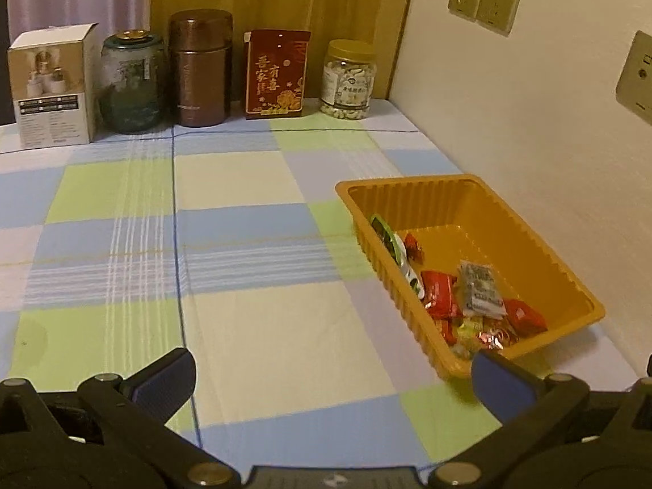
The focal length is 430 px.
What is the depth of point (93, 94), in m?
0.588
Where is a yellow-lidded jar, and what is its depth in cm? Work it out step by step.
Pixel: (349, 78)
Opposite edges: (321, 76), (373, 83)
Apparent size = √((373 - 321)² + (83 - 76)²) = 52 px
True size ≈ 9.7 cm
Depth = focal length · true size / apparent size = 430 · 9.7 / 52 = 80.2 cm
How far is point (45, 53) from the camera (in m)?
0.481
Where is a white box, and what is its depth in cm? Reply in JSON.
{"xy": [54, 86], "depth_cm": 52.1}
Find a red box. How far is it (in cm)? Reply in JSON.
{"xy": [278, 72], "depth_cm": 68.6}
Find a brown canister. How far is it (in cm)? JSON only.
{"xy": [201, 66], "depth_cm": 63.0}
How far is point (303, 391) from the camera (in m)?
0.349
